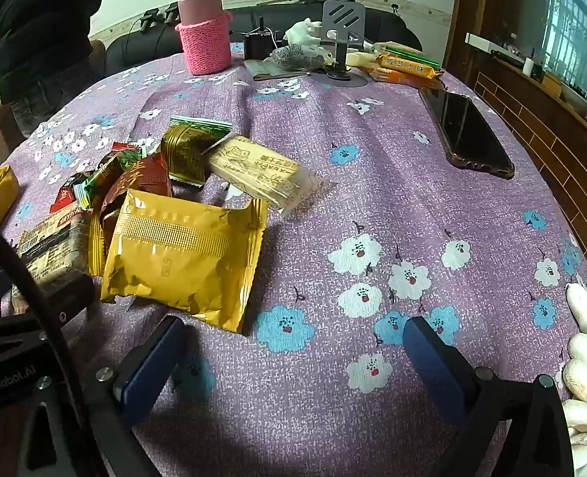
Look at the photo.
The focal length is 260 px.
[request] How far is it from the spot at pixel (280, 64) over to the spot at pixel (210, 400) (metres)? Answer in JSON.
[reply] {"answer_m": 0.384}
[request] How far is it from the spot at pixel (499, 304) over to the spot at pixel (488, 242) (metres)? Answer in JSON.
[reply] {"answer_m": 0.046}
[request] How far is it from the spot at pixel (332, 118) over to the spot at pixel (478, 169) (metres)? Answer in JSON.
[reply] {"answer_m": 0.141}
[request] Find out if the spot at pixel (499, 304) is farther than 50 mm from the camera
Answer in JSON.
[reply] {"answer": true}
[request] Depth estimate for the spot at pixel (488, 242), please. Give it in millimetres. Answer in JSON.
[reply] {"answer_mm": 136}
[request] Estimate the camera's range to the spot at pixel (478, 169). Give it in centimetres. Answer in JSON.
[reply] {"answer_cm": 18.2}
